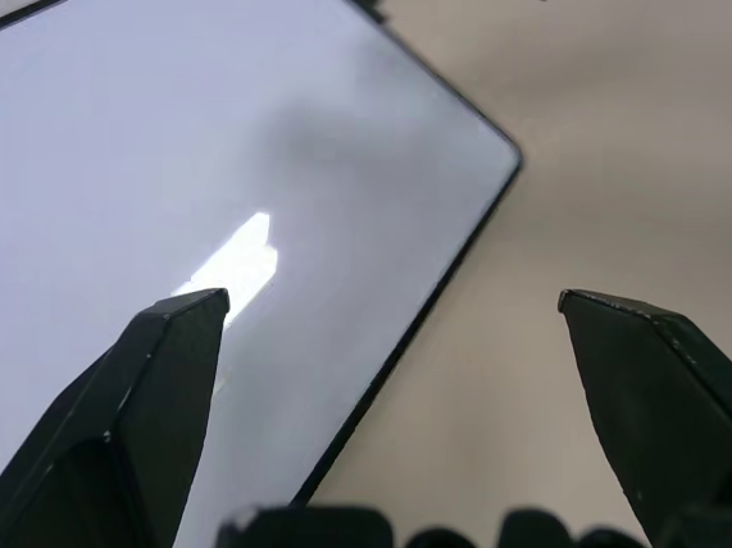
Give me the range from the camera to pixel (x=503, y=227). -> Its depth is about 24.0 centimetres.
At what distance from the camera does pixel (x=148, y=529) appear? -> Its depth is about 6.6 centimetres.
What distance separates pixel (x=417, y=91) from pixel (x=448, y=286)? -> Close to 9.8 centimetres.
